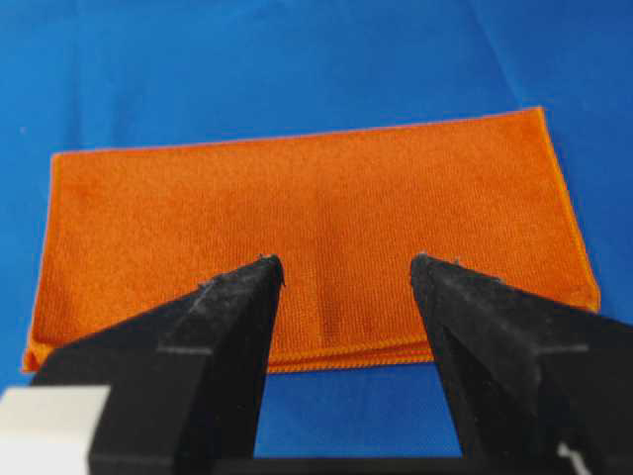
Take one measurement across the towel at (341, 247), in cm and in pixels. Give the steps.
Physical size ≈ 28.9 cm
Endpoints: (40, 276), (577, 226)
Size in the image = √((577 - 40)² + (276 - 226)²) = 539 px
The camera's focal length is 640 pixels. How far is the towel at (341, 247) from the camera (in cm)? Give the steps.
Distance = focal length × physical size / size in the image = 640 × 28.9 / 539 = 34.3 cm
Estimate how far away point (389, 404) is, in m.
0.30
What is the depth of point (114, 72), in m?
0.43
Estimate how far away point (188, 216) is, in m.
0.35
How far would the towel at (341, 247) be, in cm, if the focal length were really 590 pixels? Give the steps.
Distance = focal length × physical size / size in the image = 590 × 28.9 / 539 = 31.6 cm
